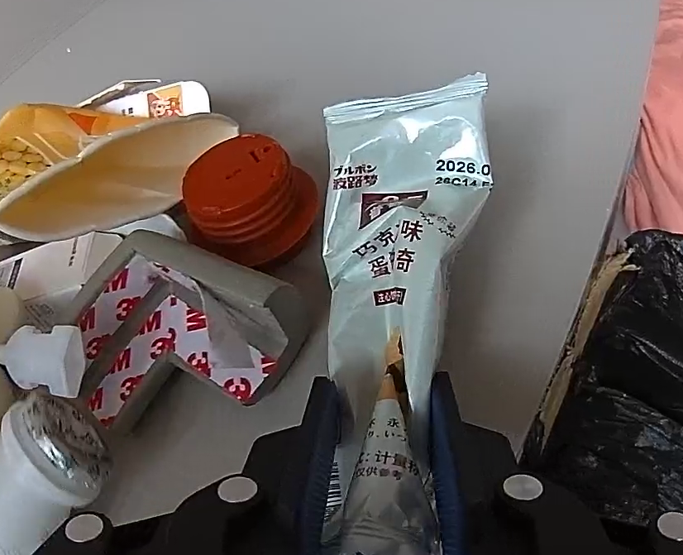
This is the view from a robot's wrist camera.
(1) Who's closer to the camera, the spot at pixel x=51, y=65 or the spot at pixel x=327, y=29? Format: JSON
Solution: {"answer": "spot at pixel x=327, y=29"}
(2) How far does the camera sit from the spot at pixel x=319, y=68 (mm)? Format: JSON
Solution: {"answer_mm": 235}
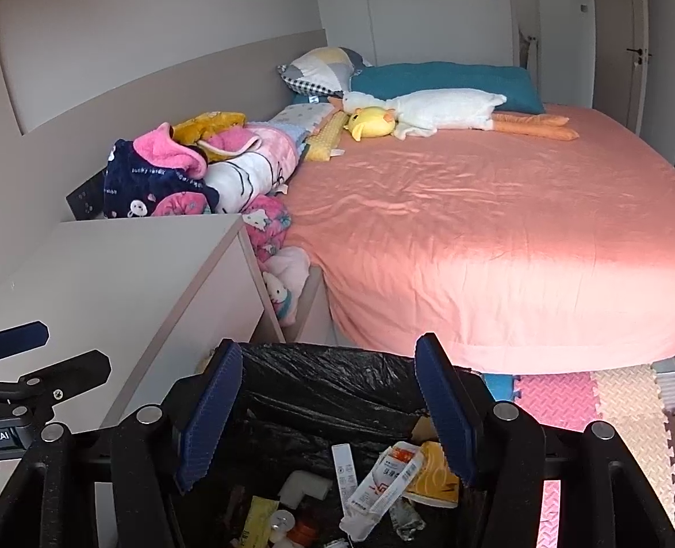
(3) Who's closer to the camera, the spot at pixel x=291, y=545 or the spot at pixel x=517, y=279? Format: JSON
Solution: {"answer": "spot at pixel x=291, y=545"}
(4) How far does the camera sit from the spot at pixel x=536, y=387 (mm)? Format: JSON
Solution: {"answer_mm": 935}
